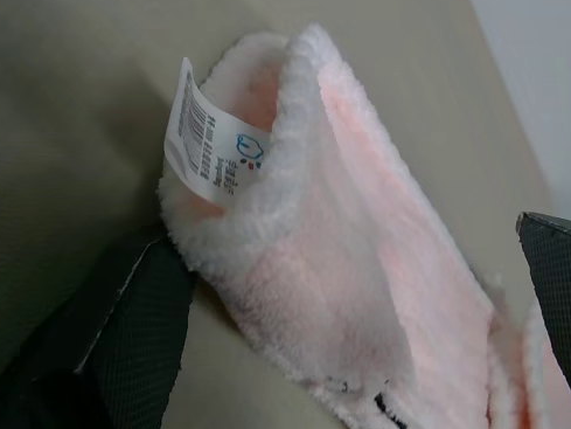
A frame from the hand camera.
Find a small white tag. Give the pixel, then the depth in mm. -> (x=204, y=147), 85 millimetres
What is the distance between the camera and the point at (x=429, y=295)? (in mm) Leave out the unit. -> 180
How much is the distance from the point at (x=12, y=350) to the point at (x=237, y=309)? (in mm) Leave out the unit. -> 36
